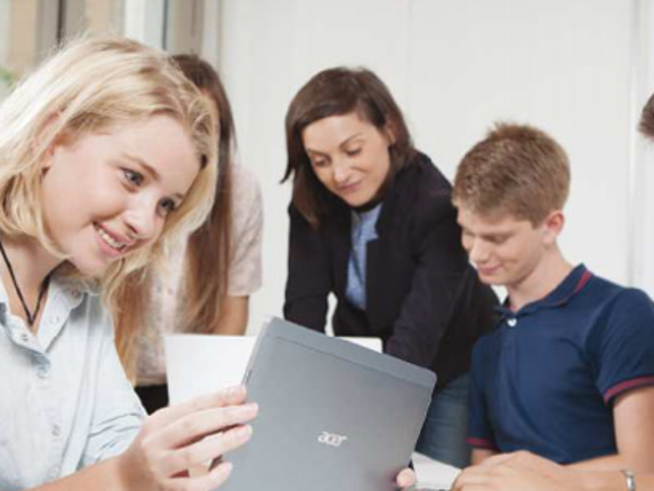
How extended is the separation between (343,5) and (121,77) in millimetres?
2418

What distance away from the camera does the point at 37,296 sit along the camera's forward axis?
1.24 meters

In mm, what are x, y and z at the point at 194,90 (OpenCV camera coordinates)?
(-164, -192, 1277)

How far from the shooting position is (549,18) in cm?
340

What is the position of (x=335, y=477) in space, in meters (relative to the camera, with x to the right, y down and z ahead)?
(0.01, 0.22, 0.96)

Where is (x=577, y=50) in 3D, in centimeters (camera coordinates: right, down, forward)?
(83, -64, 333)

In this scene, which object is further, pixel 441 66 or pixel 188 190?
pixel 441 66

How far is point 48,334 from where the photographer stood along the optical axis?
1.21 m

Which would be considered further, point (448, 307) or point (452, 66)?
point (452, 66)

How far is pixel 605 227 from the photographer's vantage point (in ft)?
10.6

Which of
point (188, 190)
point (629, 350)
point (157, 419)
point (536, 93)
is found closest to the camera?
point (157, 419)

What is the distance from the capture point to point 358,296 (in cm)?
228

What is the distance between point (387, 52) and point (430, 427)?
67.5 inches

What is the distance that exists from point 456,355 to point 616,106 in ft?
4.65

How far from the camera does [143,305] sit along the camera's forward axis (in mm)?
2006

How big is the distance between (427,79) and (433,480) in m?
2.19

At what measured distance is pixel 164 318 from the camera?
2.17 meters

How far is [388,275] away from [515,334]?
345 millimetres

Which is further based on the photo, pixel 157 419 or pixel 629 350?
pixel 629 350

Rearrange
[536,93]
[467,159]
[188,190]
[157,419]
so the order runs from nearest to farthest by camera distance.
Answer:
[157,419] → [188,190] → [467,159] → [536,93]

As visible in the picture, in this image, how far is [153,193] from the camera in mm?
1182

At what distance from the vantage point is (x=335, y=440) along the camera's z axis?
94 cm

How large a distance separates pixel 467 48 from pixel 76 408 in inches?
101
